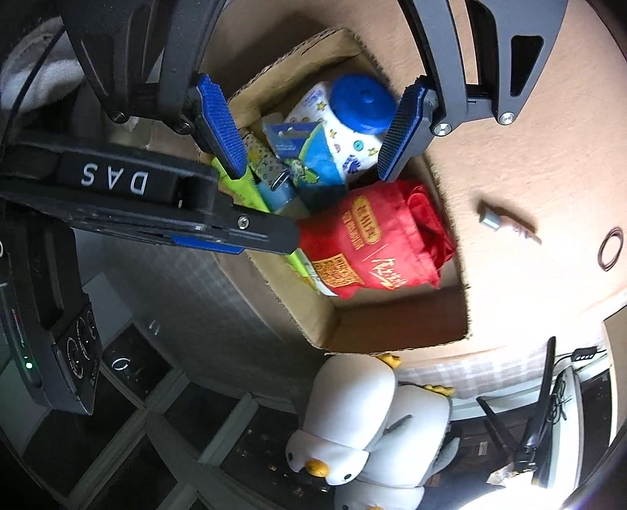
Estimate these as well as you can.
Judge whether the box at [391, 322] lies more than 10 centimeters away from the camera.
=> yes
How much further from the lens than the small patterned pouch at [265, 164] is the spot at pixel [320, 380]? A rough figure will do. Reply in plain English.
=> Estimated 11 centimeters.
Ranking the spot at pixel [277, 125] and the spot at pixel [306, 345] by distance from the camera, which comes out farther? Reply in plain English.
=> It's the spot at pixel [306, 345].
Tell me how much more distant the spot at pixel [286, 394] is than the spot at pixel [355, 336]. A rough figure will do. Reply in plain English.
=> 32 centimeters.
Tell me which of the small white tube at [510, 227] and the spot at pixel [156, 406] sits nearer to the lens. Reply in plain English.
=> The small white tube at [510, 227] is nearer.
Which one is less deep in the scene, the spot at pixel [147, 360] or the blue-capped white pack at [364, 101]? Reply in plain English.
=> The blue-capped white pack at [364, 101] is in front.
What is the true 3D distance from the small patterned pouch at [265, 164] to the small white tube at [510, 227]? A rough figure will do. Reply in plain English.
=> About 22 centimeters.
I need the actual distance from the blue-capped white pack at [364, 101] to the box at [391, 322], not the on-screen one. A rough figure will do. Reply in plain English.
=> approx 21 centimeters
